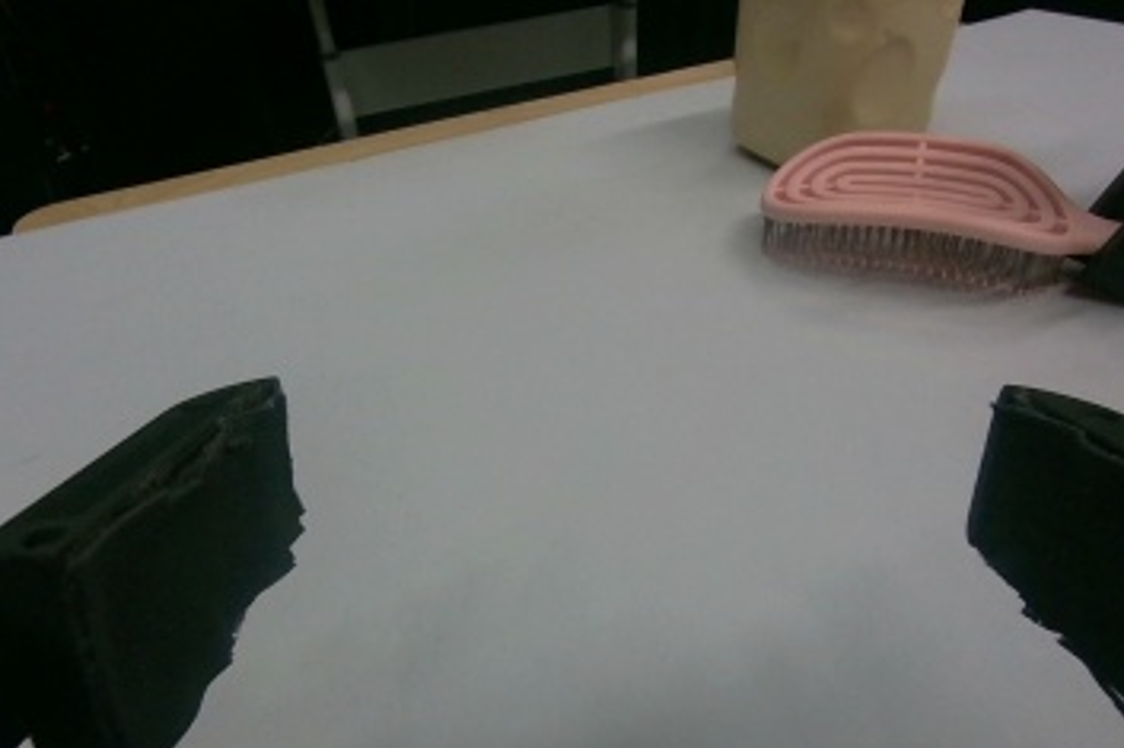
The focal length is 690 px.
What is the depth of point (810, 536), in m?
0.187
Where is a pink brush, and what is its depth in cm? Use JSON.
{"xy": [931, 208], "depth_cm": 26.5}
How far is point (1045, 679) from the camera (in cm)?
15.3
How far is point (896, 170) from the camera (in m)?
0.294
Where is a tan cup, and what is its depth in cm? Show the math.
Position in the image: (842, 58)
Edges: (737, 82), (934, 82)
Size in the image = 934 - 737 = 197 px
True size ≈ 9.4 cm
Depth = focal length · true size / size in the image = 690 · 9.4 / 197 = 32.9 cm
